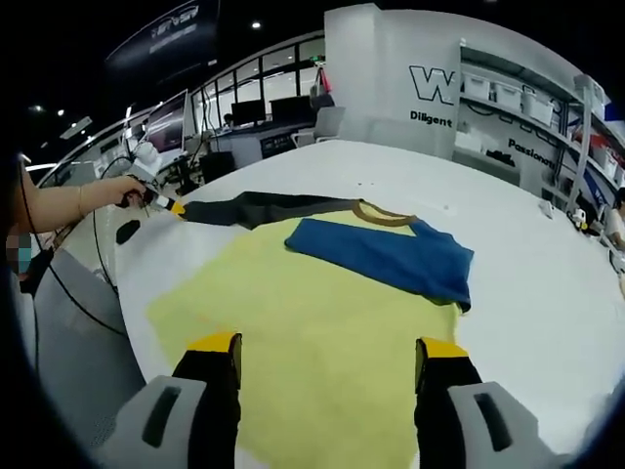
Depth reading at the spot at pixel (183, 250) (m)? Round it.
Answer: 0.3 m
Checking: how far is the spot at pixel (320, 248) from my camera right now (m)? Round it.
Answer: 0.3 m
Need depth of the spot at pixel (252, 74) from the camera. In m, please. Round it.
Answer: 3.1 m
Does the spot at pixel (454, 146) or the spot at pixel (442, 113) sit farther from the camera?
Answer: the spot at pixel (442, 113)
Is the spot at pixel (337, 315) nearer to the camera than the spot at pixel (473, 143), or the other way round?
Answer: the spot at pixel (337, 315)
